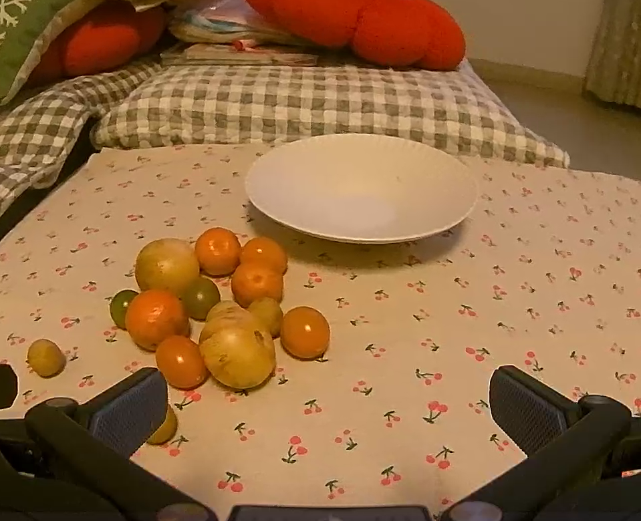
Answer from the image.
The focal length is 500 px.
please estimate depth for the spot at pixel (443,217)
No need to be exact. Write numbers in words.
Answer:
forty-one centimetres
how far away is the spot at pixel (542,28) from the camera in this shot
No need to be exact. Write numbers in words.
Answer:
two hundred eight centimetres
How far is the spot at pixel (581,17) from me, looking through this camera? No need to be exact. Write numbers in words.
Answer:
one hundred ninety-nine centimetres
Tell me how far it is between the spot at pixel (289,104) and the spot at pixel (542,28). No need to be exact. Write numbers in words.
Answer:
two hundred ten centimetres
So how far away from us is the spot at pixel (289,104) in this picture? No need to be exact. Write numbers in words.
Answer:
fifty-nine centimetres
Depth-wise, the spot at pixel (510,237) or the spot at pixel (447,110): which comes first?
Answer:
the spot at pixel (510,237)
